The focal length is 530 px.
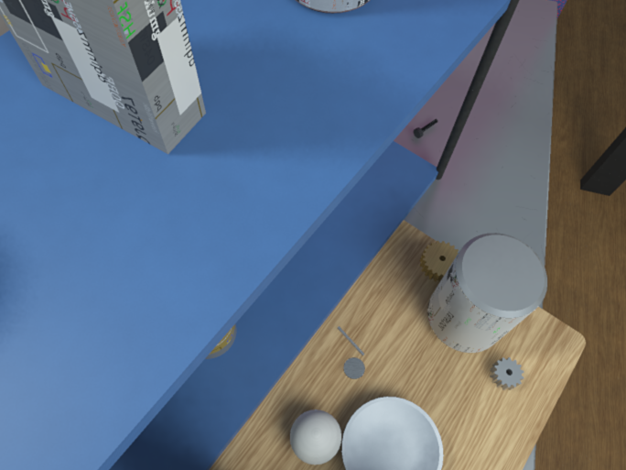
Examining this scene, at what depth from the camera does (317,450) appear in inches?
16.43

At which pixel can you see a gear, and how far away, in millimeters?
(506,374), 474 millimeters

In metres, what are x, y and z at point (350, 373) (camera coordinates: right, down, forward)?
(0.035, 0.127, 0.483)

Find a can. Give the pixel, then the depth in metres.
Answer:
(486,292), 0.407 metres

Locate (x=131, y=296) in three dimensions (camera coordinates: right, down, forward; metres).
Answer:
(-0.090, 0.030, 0.263)

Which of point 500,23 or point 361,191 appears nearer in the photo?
point 500,23

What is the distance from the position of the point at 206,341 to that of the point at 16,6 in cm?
18.6

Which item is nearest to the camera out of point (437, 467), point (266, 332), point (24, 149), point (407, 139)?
point (24, 149)

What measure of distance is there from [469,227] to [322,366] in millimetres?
218

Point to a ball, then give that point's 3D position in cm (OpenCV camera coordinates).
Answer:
[315,437], at (0.2, 16.1, 41.8)

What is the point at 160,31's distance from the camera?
24.6 cm

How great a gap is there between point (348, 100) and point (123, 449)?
0.226 metres

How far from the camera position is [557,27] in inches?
81.14

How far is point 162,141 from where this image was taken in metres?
0.293

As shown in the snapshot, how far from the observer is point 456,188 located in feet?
1.921

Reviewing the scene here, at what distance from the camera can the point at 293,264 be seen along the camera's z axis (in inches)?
20.46

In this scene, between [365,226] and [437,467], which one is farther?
[365,226]

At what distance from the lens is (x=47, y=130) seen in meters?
0.309

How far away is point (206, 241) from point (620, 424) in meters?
1.480

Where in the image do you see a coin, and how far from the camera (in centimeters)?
(354, 368), 48.5 centimeters

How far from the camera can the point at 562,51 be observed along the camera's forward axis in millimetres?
2001
